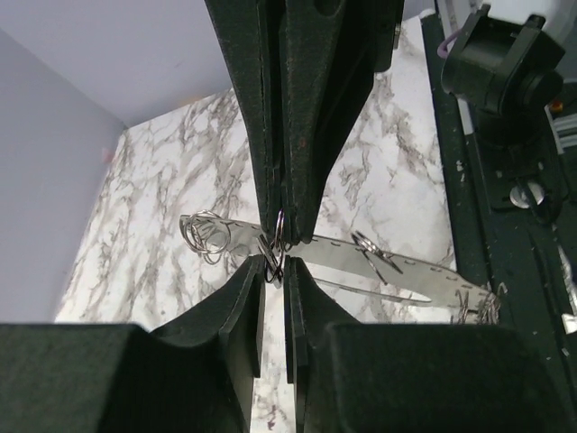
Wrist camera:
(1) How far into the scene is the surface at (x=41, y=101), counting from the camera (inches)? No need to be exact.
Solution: 28 inches.
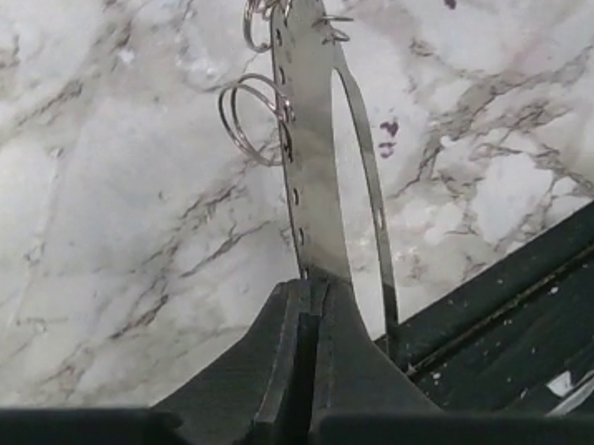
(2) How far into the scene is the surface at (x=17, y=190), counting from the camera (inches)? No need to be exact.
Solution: 11 inches.
